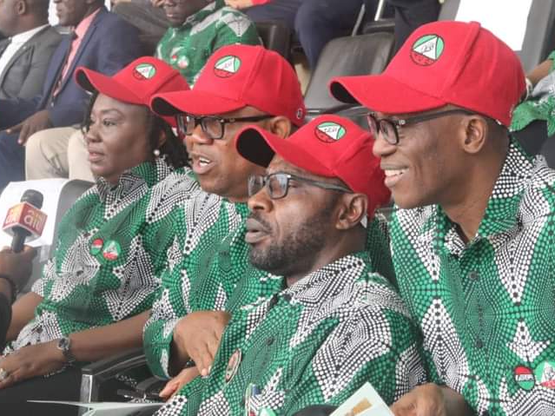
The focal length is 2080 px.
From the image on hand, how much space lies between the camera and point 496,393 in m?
4.06

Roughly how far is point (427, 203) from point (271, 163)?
85 cm

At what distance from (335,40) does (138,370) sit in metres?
4.96

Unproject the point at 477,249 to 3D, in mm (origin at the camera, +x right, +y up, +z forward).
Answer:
(402, -84, 4184)

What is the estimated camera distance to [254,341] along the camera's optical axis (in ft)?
15.6

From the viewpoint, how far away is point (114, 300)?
6.63 metres

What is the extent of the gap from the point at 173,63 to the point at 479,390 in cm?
649

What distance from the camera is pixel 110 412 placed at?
4582 mm

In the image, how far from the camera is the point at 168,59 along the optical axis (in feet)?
35.1

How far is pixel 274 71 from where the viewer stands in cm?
594

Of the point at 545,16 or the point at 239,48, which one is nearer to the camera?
the point at 239,48

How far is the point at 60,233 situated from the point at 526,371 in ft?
11.3

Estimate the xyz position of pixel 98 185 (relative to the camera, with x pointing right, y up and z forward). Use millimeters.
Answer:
(-604, 76, 7019)

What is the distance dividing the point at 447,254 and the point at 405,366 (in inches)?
10.0

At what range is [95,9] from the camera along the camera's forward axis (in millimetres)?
12531

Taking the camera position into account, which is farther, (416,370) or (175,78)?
(175,78)

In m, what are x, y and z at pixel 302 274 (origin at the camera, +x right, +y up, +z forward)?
(0.06, -0.16, 4.95)

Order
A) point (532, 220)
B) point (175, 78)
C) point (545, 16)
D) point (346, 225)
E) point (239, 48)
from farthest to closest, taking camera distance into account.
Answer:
point (545, 16) > point (175, 78) > point (239, 48) > point (346, 225) > point (532, 220)

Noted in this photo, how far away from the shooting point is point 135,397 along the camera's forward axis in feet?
18.2

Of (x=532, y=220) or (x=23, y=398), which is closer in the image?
(x=532, y=220)

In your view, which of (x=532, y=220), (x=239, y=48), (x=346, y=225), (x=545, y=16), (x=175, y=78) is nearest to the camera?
(x=532, y=220)

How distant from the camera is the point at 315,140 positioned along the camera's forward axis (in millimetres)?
5016

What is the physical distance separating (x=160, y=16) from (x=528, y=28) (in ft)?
14.9
